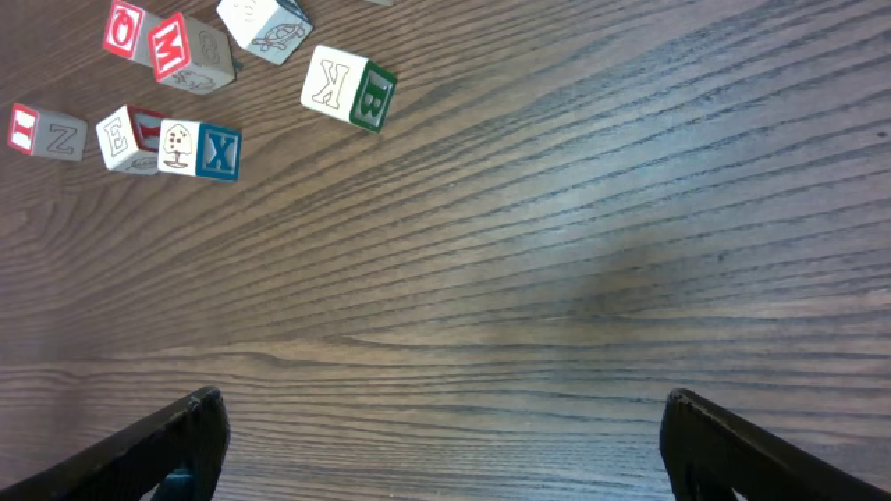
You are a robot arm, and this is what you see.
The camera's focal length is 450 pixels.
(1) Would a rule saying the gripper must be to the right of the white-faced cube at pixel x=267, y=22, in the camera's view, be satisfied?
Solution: yes
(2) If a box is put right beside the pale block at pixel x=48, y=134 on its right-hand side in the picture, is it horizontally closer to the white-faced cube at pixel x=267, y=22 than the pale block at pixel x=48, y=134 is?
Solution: yes
